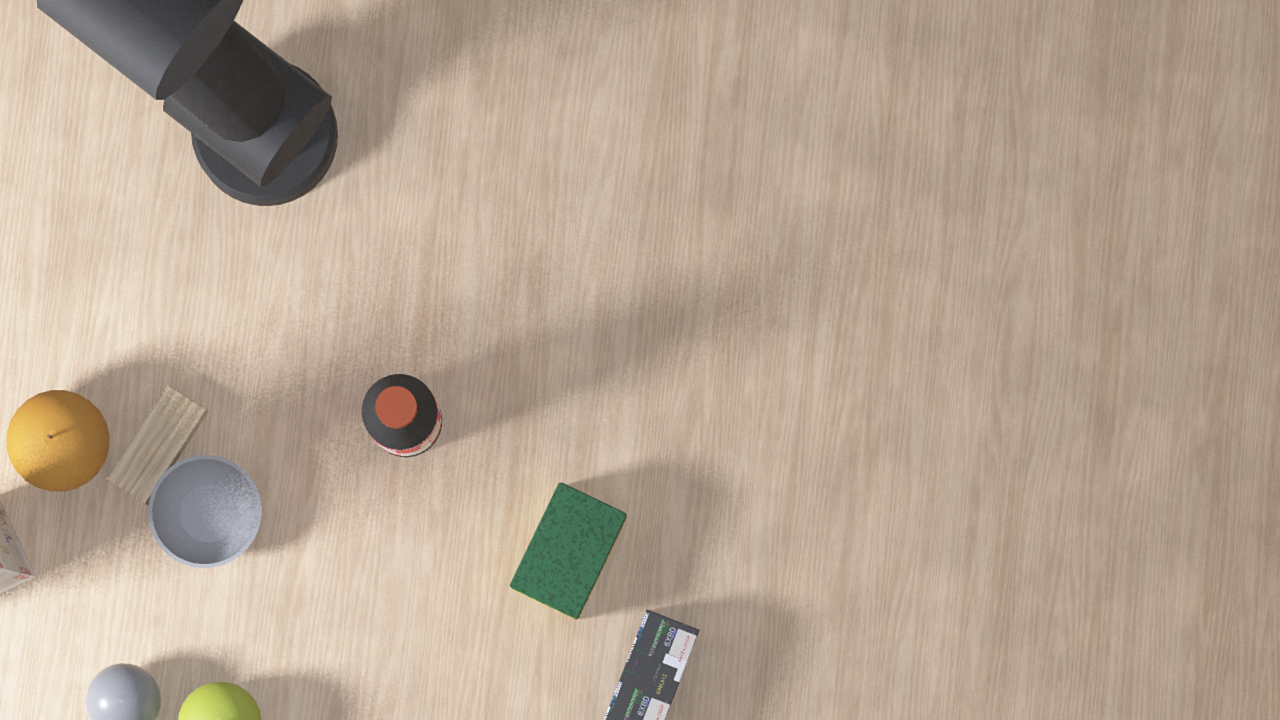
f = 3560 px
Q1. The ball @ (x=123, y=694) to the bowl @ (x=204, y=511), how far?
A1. 0.5 feet

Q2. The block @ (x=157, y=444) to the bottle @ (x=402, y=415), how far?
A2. 0.7 feet

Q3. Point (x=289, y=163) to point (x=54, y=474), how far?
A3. 1.0 feet

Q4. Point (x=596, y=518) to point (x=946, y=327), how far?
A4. 1.0 feet

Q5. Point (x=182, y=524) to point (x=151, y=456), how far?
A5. 0.2 feet

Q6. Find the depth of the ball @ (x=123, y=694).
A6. 8.7 feet

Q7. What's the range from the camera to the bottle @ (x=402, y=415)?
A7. 8.6 feet

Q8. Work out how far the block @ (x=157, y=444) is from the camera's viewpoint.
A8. 8.9 feet

